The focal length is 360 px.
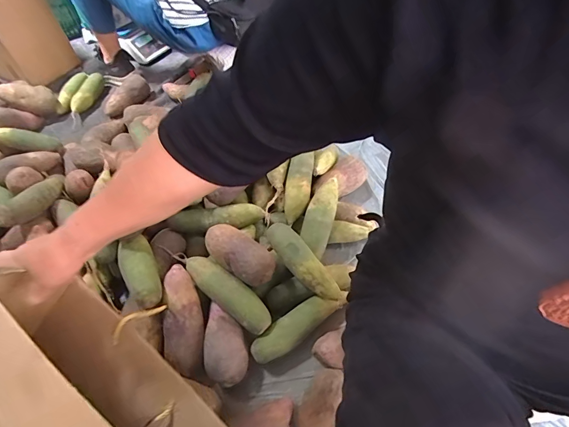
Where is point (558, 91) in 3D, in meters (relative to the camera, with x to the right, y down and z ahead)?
(0.119, -0.053, 0.156)

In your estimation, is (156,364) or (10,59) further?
(10,59)

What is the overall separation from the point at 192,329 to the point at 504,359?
1.607ft

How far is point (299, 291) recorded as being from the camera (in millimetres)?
706

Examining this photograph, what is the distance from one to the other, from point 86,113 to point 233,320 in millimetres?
916

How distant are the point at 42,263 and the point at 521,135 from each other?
442mm

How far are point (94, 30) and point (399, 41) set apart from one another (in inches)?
50.88

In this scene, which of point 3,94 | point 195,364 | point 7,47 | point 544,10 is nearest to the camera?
point 544,10

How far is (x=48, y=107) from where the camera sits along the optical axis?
3.736ft

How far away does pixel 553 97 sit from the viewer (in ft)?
0.52

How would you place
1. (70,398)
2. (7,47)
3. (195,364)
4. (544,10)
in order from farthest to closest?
(7,47) > (195,364) > (70,398) > (544,10)

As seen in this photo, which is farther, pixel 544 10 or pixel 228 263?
pixel 228 263

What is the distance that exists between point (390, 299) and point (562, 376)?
0.14m

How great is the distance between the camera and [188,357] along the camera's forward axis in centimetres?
61.5

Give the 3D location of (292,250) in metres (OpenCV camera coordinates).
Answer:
(0.015, 0.070, 0.676)

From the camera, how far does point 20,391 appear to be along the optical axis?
375 mm

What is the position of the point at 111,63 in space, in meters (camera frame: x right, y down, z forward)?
(-0.608, -0.528, 1.260)

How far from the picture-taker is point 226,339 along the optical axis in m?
0.63

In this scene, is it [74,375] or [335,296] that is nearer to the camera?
[74,375]

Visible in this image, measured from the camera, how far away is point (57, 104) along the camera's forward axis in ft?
3.76

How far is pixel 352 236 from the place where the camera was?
785 millimetres

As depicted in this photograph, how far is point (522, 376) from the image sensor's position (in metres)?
0.30

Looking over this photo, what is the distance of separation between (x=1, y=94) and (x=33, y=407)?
3.715 ft
